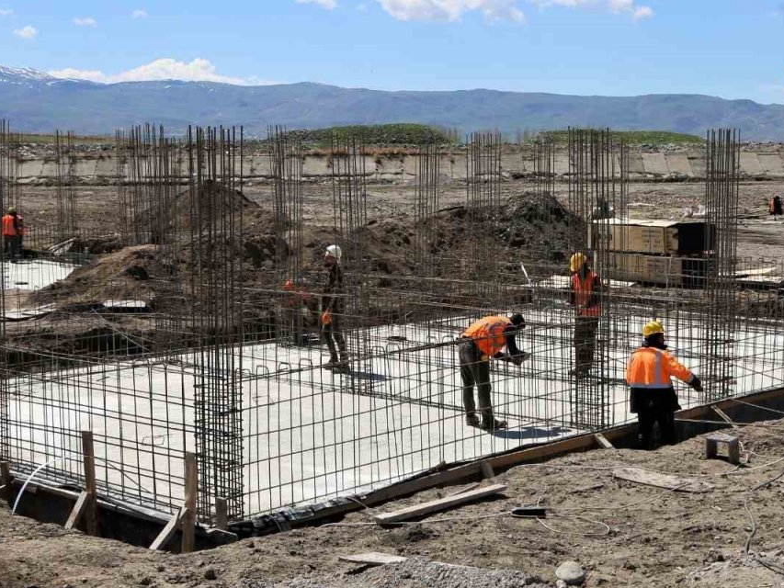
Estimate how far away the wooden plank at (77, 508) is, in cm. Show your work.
Edge pixels: (87, 491), (69, 529)
Physical span ≈ 29.3 cm
Span in pixels = sqrt((87 - 69)^2 + (529 - 491)^2) = 42 px
Focal length ≈ 1150 px
Distance from the camera = focal length * physical span / span in pixels = 1150 * 29.3 / 42 = 802.3 cm
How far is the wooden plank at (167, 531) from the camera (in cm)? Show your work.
Edge pixels: (186, 508), (154, 550)
Physical span ≈ 34.3 cm
Span in pixels = sqrt((186 - 154)^2 + (550 - 508)^2) = 53 px
Distance from the camera = focal length * physical span / span in pixels = 1150 * 34.3 / 53 = 744.2 cm
